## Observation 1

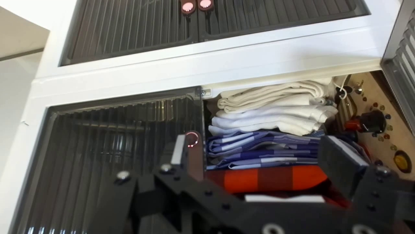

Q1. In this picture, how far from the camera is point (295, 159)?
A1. Roughly 0.306 meters

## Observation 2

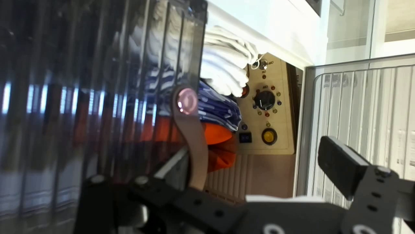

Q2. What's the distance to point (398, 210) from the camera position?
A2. Roughly 0.114 meters

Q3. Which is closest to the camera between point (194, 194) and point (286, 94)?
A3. Point (194, 194)

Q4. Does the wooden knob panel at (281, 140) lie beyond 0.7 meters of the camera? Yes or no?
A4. No

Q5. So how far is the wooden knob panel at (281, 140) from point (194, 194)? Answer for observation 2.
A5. Roughly 0.254 meters

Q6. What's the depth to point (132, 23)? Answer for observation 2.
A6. Roughly 0.130 meters

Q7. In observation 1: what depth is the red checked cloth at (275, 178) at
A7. Roughly 0.298 meters

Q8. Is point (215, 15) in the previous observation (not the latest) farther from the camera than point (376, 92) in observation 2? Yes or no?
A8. Yes

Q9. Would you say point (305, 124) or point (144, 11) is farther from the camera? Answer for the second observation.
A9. Point (305, 124)

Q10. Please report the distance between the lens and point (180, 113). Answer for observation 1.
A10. Roughly 0.268 meters

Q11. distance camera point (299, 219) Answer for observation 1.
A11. Roughly 0.086 meters

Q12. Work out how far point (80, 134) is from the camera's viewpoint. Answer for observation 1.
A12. Roughly 0.278 meters

